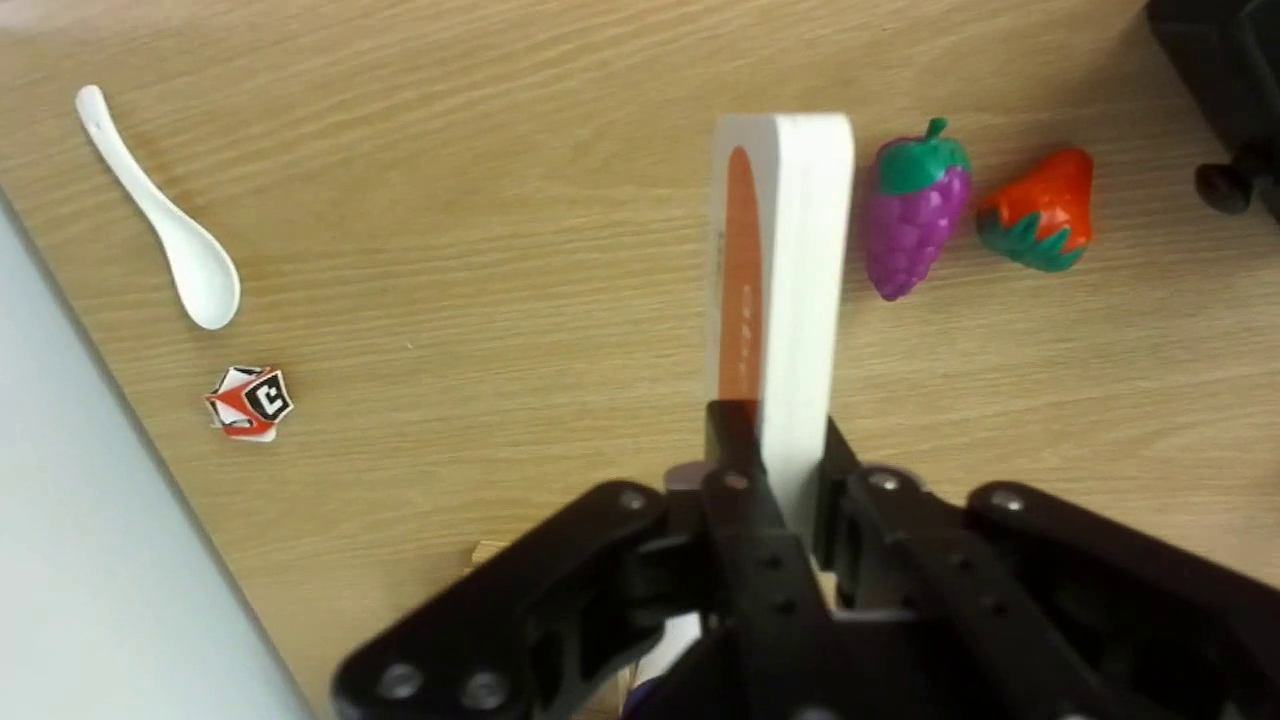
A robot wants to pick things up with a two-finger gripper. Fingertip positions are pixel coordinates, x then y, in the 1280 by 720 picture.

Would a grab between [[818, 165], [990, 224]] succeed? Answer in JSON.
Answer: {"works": false, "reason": "blocked"}

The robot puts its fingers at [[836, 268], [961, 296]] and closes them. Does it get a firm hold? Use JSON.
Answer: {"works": false, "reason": "slips"}

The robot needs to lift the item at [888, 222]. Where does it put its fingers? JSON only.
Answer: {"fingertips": [[833, 195], [967, 224]]}

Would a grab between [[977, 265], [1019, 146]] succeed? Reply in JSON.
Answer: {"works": true}

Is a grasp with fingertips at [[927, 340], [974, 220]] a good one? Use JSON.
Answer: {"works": false, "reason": "finger_hits_object"}

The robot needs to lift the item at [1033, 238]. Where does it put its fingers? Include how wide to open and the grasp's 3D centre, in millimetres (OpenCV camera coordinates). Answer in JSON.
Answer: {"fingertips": [[1014, 285], [1036, 130]], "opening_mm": 70, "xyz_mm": [170, -67, 324]}

